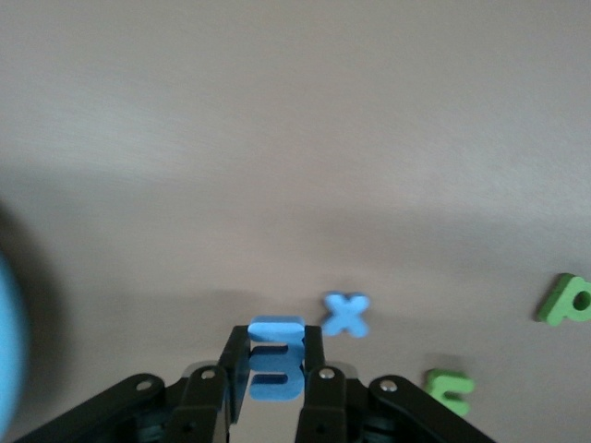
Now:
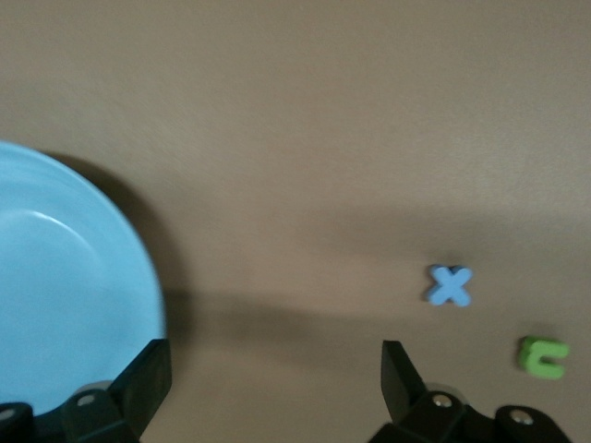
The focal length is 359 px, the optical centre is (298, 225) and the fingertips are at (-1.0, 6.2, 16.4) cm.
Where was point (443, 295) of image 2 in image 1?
[338, 325]
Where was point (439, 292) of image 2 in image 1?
[333, 321]
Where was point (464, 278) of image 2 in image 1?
[360, 306]
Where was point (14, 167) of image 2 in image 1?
out of view
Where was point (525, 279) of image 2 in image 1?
[429, 307]
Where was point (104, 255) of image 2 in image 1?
out of view
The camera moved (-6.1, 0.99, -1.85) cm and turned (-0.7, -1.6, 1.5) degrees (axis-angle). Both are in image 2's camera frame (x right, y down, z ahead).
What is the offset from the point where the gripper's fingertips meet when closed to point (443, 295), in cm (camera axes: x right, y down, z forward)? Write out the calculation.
Match in image 1: (338, 325)
Lens distortion: small
Corrected for the turn = (338, 325) rotated by (0.7, 1.6, -1.5) degrees = (351, 319)
Shift in x = 351 - 443 = -92 px
Pixels from centre = 351 - 298 = 53 px
Depth = (focal length * move right - pixels from centre * move ahead) / shift = (359 * (-6.1) - 53 * (-1.85)) / (-92) = (-2189.9 - (-98.05)) / (-92) = -2091.85 / (-92) = 22.7 cm
Right of the camera = (x - centre x) * depth / focal length = (443 - 298) * 22.7 / 359 = 9.2 cm
Down from the camera = (y - centre y) * depth / focal length = (295 - 225) * 22.7 / 359 = 4.4 cm
Offset = (right, down, depth) - fingertips = (9.2, 4.4, 22.7) - (-1.0, 6.2, 16.4) = (10.2, -1.8, 6.3) cm
Between the fingers? no
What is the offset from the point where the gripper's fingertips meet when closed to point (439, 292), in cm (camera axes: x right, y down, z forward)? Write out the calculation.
Match in image 1: (333, 321)
Lens distortion: small
Corrected for the turn = (333, 321) rotated by (0.7, 1.6, -1.5) degrees = (345, 316)
Shift in x = 345 - 439 = -94 px
Pixels from centre = 345 - 298 = 47 px
Depth = (focal length * move right - pixels from centre * move ahead) / shift = (359 * (-6.1) - 47 * (-1.85)) / (-94) = (-2189.9 - (-86.95)) / (-94) = -2102.95 / (-94) = 22.4 cm
Right of the camera = (x - centre x) * depth / focal length = (439 - 298) * 22.4 / 359 = 8.8 cm
Down from the camera = (y - centre y) * depth / focal length = (292 - 225) * 22.4 / 359 = 4.2 cm
Offset = (right, down, depth) - fingertips = (8.8, 4.2, 22.4) - (-1.0, 6.2, 16.4) = (9.8, -2.0, 6.0) cm
Between the fingers? no
